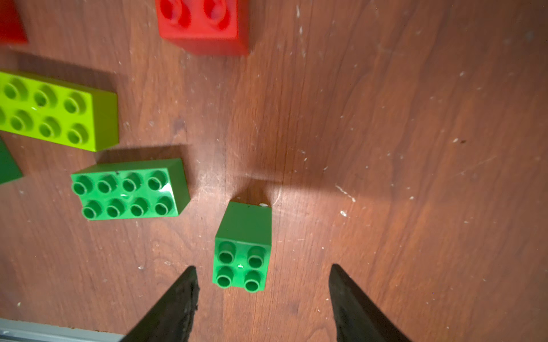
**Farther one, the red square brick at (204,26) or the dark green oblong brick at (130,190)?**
The dark green oblong brick

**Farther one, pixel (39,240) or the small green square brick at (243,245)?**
Pixel (39,240)

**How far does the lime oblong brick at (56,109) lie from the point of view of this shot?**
Roughly 0.106 metres

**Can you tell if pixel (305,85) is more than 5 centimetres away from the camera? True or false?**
True

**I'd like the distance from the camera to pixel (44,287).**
Roughly 0.172 metres

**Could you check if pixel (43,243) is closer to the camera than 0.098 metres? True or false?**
False

